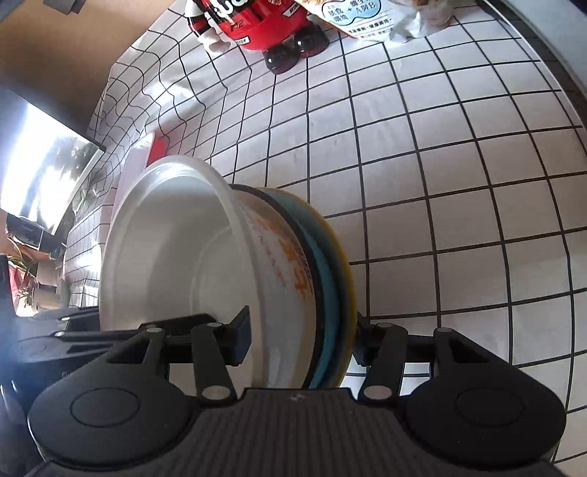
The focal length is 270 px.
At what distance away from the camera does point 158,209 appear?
141 mm

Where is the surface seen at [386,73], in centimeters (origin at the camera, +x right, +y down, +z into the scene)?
(8.4, -16.6, 21.2)

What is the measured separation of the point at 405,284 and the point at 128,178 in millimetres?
494

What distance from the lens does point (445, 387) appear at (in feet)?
0.17

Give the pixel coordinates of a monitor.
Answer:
(40, 176)

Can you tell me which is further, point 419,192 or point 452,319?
point 419,192

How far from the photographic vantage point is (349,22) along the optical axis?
0.20 metres

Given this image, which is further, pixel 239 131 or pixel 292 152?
pixel 239 131

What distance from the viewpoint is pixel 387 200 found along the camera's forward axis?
7.40 inches

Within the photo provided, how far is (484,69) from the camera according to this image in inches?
6.19

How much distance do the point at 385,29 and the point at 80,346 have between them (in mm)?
339

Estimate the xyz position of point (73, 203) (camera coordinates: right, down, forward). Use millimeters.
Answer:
(-724, -148, 659)

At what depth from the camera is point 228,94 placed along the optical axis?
353 millimetres

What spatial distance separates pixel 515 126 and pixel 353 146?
137 millimetres

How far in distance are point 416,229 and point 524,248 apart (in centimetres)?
7.6

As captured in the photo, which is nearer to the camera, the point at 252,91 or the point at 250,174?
the point at 250,174

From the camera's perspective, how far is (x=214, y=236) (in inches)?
6.37

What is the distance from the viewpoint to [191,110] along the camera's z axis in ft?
1.25
